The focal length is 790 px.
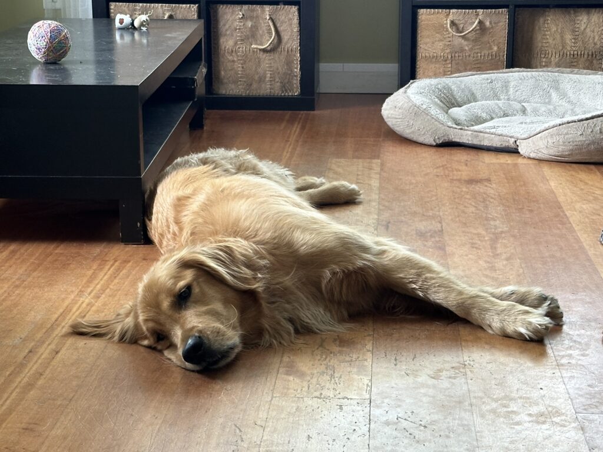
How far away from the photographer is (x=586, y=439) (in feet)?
4.34

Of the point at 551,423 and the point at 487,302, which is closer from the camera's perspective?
the point at 551,423

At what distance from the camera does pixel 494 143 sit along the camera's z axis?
3.16m

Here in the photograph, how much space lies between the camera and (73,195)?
2.30m

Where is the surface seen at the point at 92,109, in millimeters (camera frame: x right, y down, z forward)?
(-592, -330, 2230)

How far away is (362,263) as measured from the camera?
1.78 m

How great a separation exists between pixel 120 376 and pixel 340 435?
0.50 meters

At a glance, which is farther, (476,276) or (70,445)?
(476,276)

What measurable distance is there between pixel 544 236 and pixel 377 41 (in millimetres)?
2458

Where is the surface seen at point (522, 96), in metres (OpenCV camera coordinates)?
(1.01, -0.60, 3.61)

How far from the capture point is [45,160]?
2.28 meters

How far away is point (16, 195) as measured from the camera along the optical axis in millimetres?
2301

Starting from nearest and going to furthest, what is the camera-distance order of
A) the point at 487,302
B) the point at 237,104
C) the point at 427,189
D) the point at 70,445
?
the point at 70,445, the point at 487,302, the point at 427,189, the point at 237,104

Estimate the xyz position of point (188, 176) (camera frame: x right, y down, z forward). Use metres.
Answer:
(-0.32, -0.14, 2.20)

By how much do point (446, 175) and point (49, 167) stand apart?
4.66 ft

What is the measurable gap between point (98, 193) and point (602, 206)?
1582 mm

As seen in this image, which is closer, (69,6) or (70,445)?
(70,445)

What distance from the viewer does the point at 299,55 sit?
13.1 feet

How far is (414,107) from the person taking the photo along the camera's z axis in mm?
3285

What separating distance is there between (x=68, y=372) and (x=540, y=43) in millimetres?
3141

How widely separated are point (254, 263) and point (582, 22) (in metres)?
2.88

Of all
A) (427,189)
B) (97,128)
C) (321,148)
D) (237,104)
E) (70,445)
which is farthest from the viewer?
(237,104)

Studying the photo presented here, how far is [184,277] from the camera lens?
1.59 m
